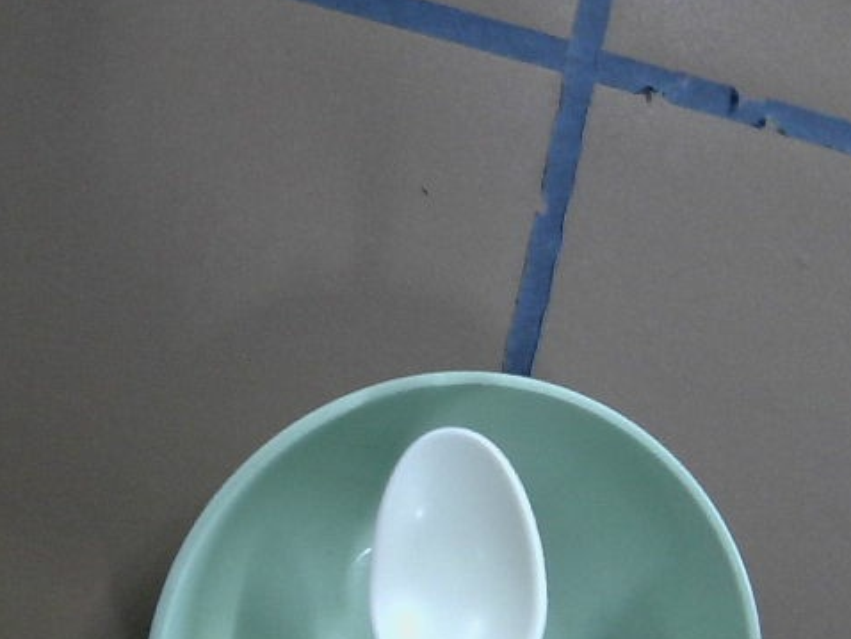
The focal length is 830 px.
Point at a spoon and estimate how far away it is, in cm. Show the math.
Position in the image: (458, 584)
Opposite edges: (376, 637), (540, 637)
Apparent size = 540 − 376 = 164 px
Real size ≈ 3.2 cm
Distance from the camera = focal length × real size / apparent size = 830 × 3.2 / 164 = 16.2 cm
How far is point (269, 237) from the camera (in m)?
0.229
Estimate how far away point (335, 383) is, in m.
0.231
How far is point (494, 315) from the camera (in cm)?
23.7
